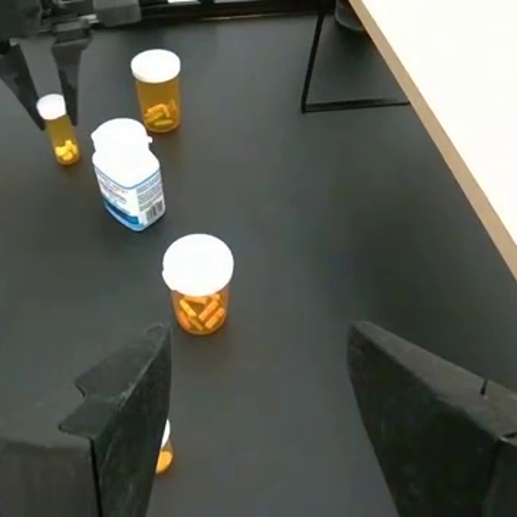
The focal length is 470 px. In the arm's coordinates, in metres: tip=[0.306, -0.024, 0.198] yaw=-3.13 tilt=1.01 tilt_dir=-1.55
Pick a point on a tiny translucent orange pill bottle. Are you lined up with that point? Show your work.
Tiny translucent orange pill bottle: pixel (198, 263)
Spot straight below the gripper: (240, 505)
Error right in the image: about -0.025 m
Error up in the image: about 0.126 m
Image right, in the arm's axes = (cos(yaw), sin(yaw)) = (cos(-3.13), sin(-3.13)) = (-1.000, -0.012)
Image up, in the arm's axes = (-sin(yaw), cos(yaw)) = (0.012, -1.000)
Move = error right * image right + error up * image up = -0.025 * (-1.000, -0.012) + 0.126 * (0.012, -1.000) = (0.027, -0.126) m
Goal = tip + move = (0.306, -0.024) + (0.027, -0.126) = (0.333, -0.150) m
Distance to move = sqrt(0.027^2 + (-0.126)^2) = 0.129 m
Lined up (within 0.02 m)? 0.129 >= 0.02, so no
